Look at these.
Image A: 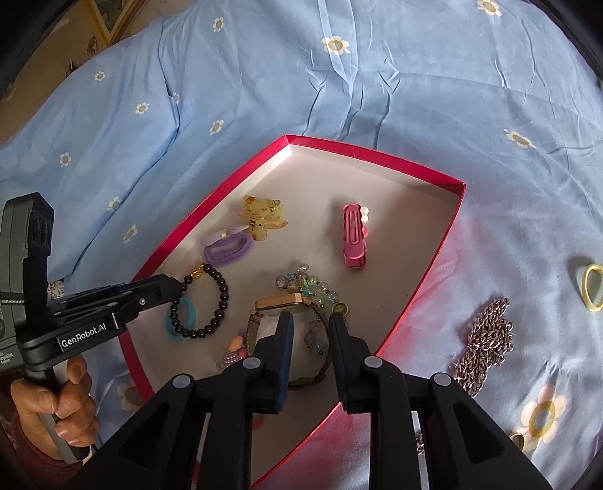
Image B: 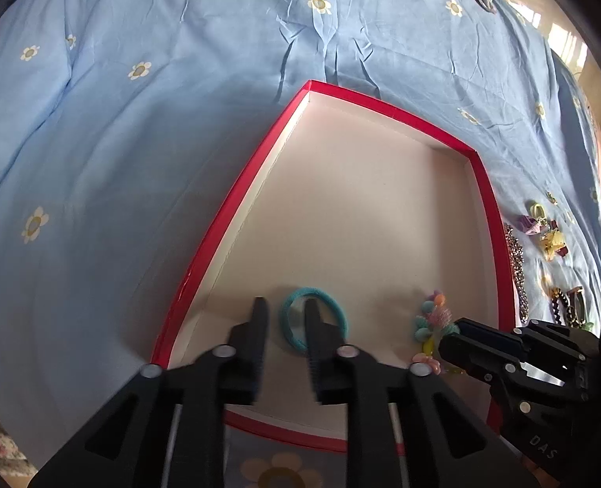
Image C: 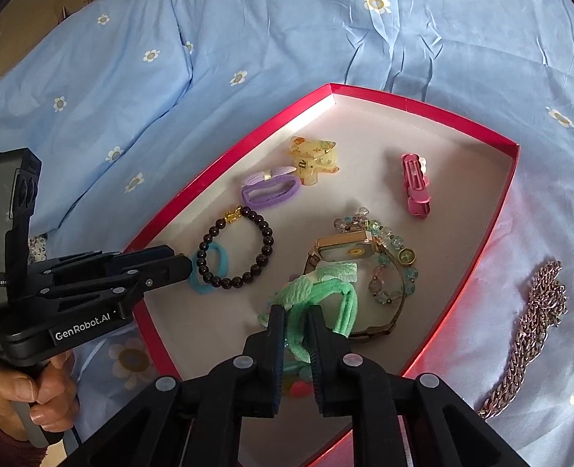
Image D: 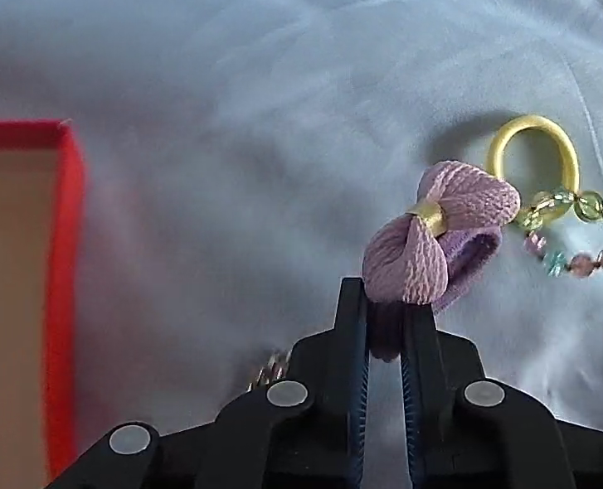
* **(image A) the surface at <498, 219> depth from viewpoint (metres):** 0.14
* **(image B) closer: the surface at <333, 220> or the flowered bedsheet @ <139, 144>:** surface at <333, 220>
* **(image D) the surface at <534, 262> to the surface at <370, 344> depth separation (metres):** 0.04
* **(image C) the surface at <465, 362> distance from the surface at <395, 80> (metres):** 0.35
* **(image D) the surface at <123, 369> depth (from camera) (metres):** 0.15
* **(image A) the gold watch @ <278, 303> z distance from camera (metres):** 0.14
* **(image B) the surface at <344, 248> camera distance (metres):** 0.15
